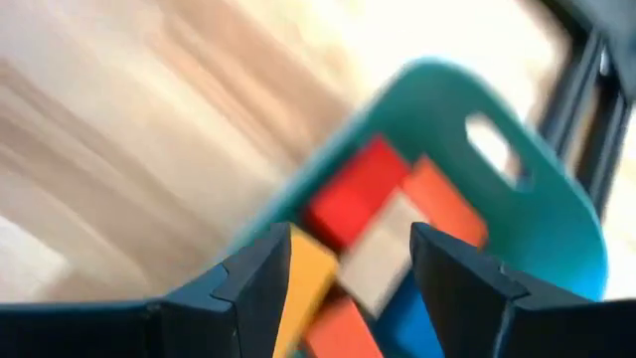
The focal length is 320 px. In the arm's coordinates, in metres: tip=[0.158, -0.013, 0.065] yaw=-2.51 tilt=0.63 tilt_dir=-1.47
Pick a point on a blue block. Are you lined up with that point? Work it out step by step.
Blue block: at (402, 328)
Spot straight below the gripper: (311, 235)
Error right in the picture ≈ 0.052 m
Error up in the picture ≈ -0.048 m
Picture right, in the arm's axes = (cos(yaw), sin(yaw)) = (cos(-2.51), sin(-2.51)) = (-0.807, -0.590)
Picture up, in the arm's axes = (-sin(yaw), cos(yaw)) = (0.590, -0.807)
Move = error right × picture right + error up × picture up = 0.052 × (-0.807, -0.590) + (-0.048) × (0.590, -0.807) = (-0.070, 0.008) m
Goal = tip + move = (0.158, -0.013) + (-0.070, 0.008) = (0.088, -0.005) m
Distance to move = √((-0.070)² + 0.008²) = 0.070 m
Lined up (within 0.02 m)? 0.070 ≥ 0.02, so no
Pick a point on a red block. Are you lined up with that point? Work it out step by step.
Red block: at (348, 202)
Spot straight below the gripper: (311, 235)
Error right in the picture ≈ 0.021 m
Error up in the picture ≈ 0.017 m
Picture right, in the arm's axes = (cos(yaw), sin(yaw)) = (cos(-2.51), sin(-2.51)) = (-0.807, -0.590)
Picture up, in the arm's axes = (-sin(yaw), cos(yaw)) = (0.590, -0.807)
Move = error right × picture right + error up × picture up = 0.021 × (-0.807, -0.590) + 0.017 × (0.590, -0.807) = (-0.007, -0.026) m
Goal = tip + move = (0.158, -0.013) + (-0.007, -0.026) = (0.151, -0.039) m
Distance to move = √((-0.007)² + (-0.026)²) = 0.027 m
Lined up (within 0.02 m)? 0.027 ≥ 0.02, so no
